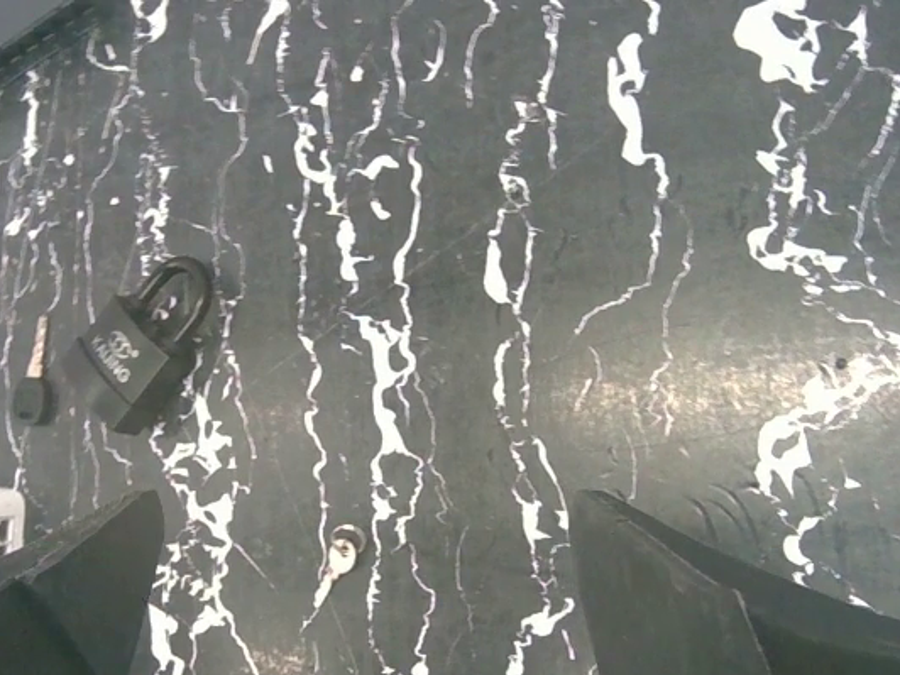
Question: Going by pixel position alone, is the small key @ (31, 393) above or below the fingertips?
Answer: above

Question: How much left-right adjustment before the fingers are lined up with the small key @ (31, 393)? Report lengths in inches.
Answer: left: 7.3

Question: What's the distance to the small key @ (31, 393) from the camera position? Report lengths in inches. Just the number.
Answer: 16.4

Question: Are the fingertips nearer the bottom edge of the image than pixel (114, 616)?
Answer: no

